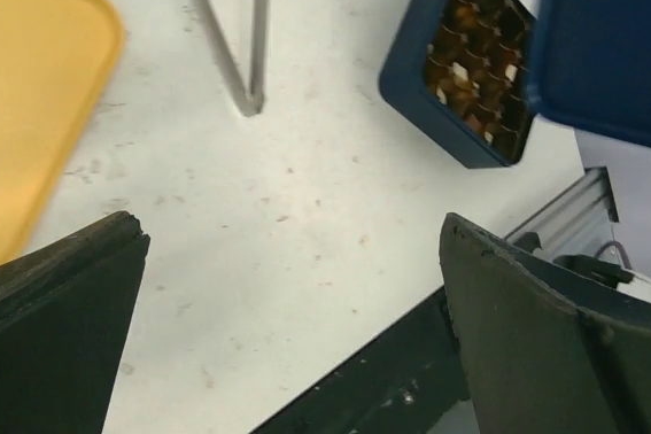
Is the gripper to the left or right of the compartmented box at <454, 72> in the image? Return JSON.
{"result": "left"}

Say right or left: where are the gripper jaws relative to the dark blue box at <405, 94> in the photo? Return JSON.
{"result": "left"}

